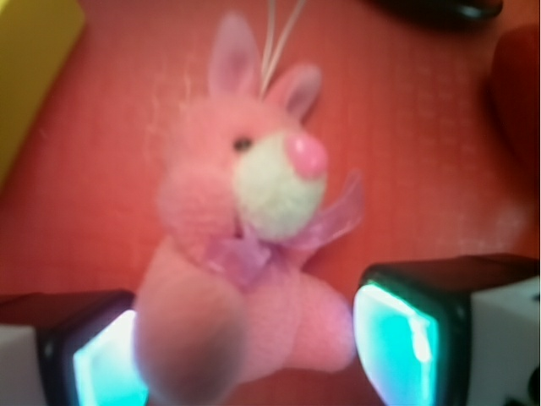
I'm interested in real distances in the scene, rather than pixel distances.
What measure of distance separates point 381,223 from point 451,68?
0.062 metres

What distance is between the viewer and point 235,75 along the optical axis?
73mm

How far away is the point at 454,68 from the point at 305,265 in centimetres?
8.5

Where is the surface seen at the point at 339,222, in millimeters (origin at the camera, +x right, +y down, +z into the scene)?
(22, 4, 73)

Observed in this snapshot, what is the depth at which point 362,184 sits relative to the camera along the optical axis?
80mm

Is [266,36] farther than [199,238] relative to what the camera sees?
Yes

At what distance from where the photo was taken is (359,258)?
0.259 feet

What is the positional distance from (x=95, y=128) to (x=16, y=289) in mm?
50

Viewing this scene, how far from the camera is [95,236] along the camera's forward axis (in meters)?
0.074

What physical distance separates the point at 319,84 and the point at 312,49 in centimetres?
1.6

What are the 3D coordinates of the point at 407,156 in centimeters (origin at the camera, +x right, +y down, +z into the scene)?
(4.6, -1.5, 8.4)

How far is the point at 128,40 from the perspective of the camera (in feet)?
0.270

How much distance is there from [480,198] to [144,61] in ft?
0.372

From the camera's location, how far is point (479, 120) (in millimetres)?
89

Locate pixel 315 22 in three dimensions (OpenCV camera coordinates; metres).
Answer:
(0.019, -0.060, 0.088)

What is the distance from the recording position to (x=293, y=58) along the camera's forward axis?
8.5 centimetres

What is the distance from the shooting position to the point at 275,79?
0.083 meters

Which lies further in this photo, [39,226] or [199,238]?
[39,226]

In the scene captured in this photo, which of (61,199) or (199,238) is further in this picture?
(61,199)

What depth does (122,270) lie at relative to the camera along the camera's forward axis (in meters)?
0.073

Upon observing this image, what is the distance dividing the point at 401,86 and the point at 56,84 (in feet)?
0.352
